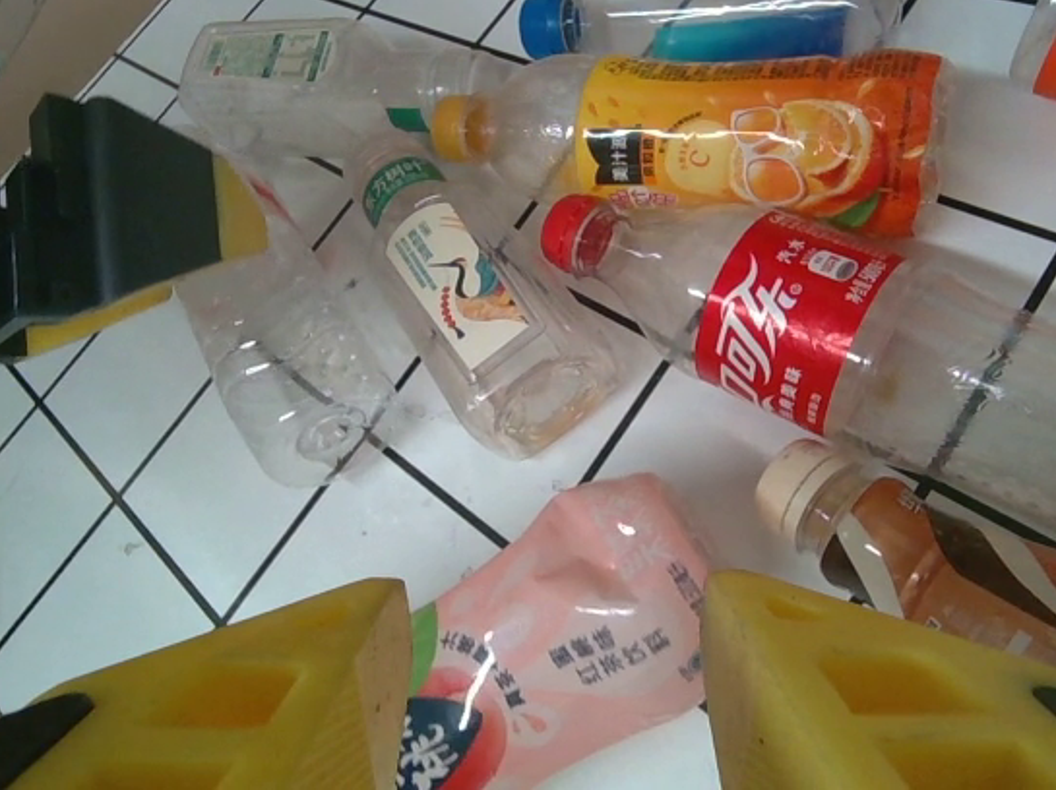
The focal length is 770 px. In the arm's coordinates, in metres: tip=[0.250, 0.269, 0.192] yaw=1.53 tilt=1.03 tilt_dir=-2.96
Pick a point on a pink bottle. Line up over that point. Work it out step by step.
Pink bottle: pixel (576, 558)
Spot straight below the gripper: (750, 712)
Error right in the picture ≈ -0.037 m
Error up in the picture ≈ 0.038 m
Picture right, in the arm's axes = (cos(yaw), sin(yaw)) = (cos(1.53), sin(1.53)) = (0.041, 0.999)
Picture up, in the arm's axes = (-sin(yaw), cos(yaw)) = (-0.999, 0.041)
Move = error right × picture right + error up × picture up = -0.037 × (0.041, 0.999) + 0.038 × (-0.999, 0.041) = (-0.039, -0.035) m
New position = tip + move = (0.250, 0.269) + (-0.039, -0.035) = (0.211, 0.234) m
Distance to move = √((-0.039)² + (-0.035)²) = 0.052 m
Lined up already (within 0.02 m)? 0.052 ≥ 0.02, so no
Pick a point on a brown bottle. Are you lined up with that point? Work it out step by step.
Brown bottle: pixel (963, 577)
Spot straight below the gripper: (750, 712)
Error right in the picture ≈ 0.064 m
Error up in the picture ≈ 0.026 m
Picture right, in the arm's axes = (cos(yaw), sin(yaw)) = (cos(1.53), sin(1.53)) = (0.041, 0.999)
Picture up, in the arm's axes = (-sin(yaw), cos(yaw)) = (-0.999, 0.041)
Move = error right × picture right + error up × picture up = 0.064 × (0.041, 0.999) + 0.026 × (-0.999, 0.041) = (-0.023, 0.065) m
New position = tip + move = (0.250, 0.269) + (-0.023, 0.065) = (0.227, 0.334) m
Distance to move = √((-0.023)² + 0.065²) = 0.069 m
Lined up (within 0.02 m)? 0.069 ≥ 0.02, so no
